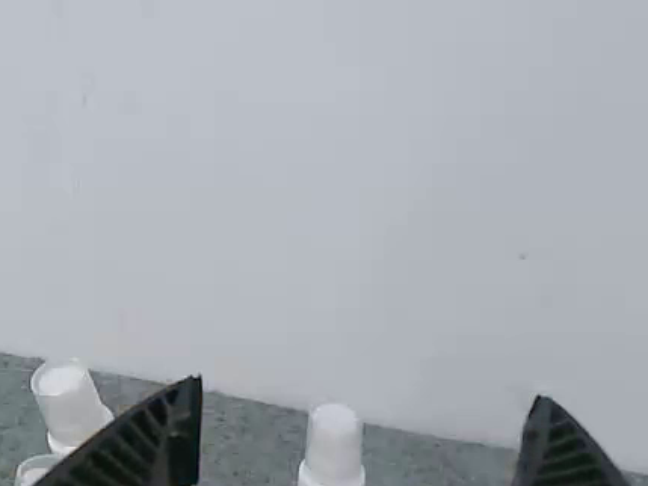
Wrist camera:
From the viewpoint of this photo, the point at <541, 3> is 32.2 centimeters away.
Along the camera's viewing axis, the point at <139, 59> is 35.7 centimeters out.
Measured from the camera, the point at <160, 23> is 34.8 centimeters away.
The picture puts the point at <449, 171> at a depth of 36.3 centimeters.
